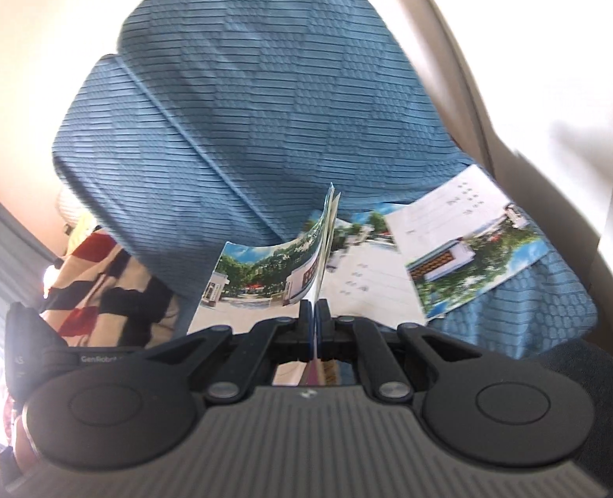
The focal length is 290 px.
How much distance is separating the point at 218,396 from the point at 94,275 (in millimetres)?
817

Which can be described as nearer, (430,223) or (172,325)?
(430,223)

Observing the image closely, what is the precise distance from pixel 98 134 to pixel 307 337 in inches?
22.82

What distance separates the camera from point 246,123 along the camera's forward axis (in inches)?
15.44

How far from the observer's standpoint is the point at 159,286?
2.227 feet

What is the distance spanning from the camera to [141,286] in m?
0.644

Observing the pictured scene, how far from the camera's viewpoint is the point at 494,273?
26.5 centimetres

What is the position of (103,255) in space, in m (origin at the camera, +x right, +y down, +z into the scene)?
(-0.581, 0.023, 0.689)

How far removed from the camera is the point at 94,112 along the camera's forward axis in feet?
1.292

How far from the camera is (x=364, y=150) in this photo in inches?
16.24

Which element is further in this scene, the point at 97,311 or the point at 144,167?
the point at 97,311

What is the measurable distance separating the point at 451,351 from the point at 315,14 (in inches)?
15.75

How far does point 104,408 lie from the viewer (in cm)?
4.3

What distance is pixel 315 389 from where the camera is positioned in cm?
5.8

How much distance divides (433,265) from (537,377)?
11.32 inches

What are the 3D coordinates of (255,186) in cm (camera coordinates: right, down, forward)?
(-8.1, -9.9, 45.4)

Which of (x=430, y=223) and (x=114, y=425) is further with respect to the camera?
(x=430, y=223)

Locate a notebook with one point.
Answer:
[265,276]
